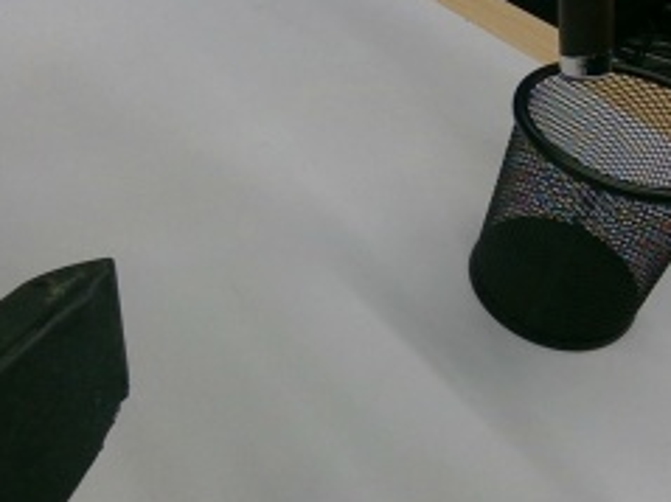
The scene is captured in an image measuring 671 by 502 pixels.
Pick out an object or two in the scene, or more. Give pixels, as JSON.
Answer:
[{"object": "black mesh cup", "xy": [610, 206]}]

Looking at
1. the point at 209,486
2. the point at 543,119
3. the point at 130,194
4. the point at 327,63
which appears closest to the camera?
the point at 209,486

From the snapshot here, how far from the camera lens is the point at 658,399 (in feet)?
0.849

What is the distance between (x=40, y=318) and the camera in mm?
68

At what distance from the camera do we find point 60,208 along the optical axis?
316 millimetres

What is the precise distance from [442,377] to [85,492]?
0.472ft

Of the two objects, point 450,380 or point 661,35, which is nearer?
point 450,380

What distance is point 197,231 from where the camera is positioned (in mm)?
311

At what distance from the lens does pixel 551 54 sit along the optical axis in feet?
1.638

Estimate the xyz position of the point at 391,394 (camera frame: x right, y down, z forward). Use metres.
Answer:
(0.024, 0.060, 0.254)

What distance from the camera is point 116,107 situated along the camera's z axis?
0.378m

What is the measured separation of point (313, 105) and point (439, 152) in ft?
0.290

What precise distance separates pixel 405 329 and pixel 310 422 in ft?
0.205

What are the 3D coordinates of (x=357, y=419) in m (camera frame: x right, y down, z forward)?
(0.009, 0.067, 0.245)

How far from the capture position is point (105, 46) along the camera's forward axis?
1.396ft

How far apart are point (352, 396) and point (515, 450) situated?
6.8 centimetres

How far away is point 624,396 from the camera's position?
0.259m
